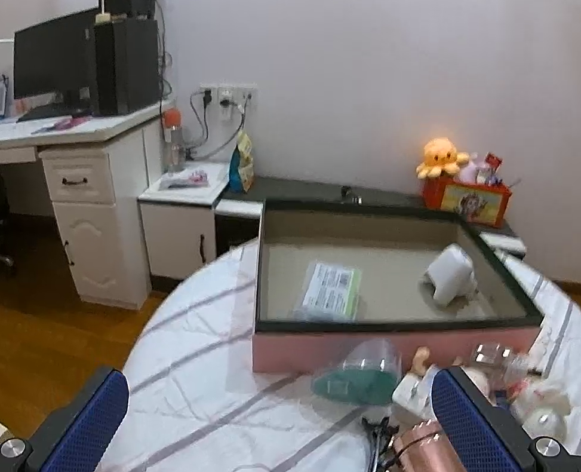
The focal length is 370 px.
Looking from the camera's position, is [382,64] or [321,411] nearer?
[321,411]

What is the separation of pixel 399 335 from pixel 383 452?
97 mm

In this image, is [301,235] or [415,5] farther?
[415,5]

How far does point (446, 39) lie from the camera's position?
1.22m

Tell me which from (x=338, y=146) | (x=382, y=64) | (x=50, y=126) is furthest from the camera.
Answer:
(x=338, y=146)

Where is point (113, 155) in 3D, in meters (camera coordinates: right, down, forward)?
(-0.567, -0.268, 1.074)

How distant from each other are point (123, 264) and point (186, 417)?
3.713 feet

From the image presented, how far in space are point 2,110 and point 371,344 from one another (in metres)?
2.19

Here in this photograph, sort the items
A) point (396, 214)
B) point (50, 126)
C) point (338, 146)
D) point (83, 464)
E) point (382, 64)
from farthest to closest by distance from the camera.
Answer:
point (338, 146)
point (382, 64)
point (50, 126)
point (396, 214)
point (83, 464)

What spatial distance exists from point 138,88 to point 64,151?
0.38 m

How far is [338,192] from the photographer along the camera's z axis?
1.46m

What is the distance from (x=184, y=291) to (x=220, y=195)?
3.217ft

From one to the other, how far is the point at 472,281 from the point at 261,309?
23.6 cm

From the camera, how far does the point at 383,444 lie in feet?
0.76

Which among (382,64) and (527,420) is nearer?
(527,420)

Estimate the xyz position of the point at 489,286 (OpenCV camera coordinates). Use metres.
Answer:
(0.241, 0.057, 0.397)

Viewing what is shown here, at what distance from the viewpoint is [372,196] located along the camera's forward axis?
4.761 ft

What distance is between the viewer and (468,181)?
1277 millimetres

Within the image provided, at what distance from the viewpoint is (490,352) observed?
0.914 feet

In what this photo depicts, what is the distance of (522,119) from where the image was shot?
130.7cm

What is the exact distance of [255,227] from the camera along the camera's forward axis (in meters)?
1.29

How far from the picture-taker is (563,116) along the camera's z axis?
1256 millimetres

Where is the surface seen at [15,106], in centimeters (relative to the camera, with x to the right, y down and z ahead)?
(-145.2, -72.8, 148.0)
